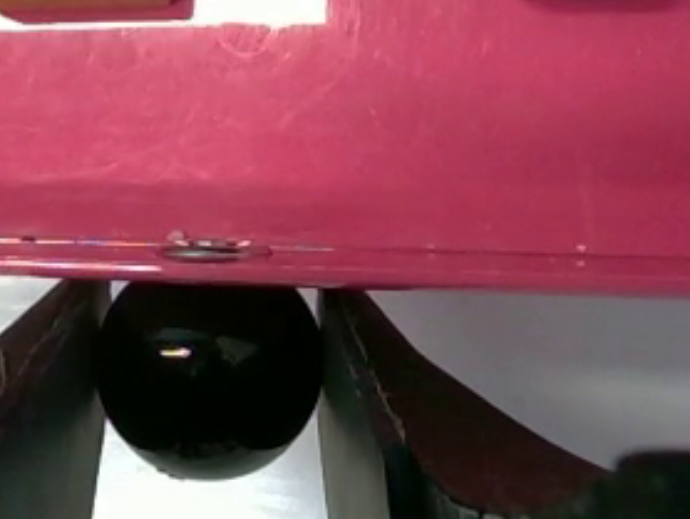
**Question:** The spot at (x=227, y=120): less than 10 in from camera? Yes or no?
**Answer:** yes

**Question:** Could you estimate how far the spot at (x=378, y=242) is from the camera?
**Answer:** 6.0 in

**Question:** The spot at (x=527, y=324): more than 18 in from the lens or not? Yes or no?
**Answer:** no

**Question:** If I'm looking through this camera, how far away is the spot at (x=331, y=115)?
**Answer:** 6.0 in

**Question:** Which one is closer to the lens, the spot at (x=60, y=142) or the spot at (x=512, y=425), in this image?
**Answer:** the spot at (x=512, y=425)

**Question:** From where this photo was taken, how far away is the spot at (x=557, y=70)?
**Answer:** 5.8 in

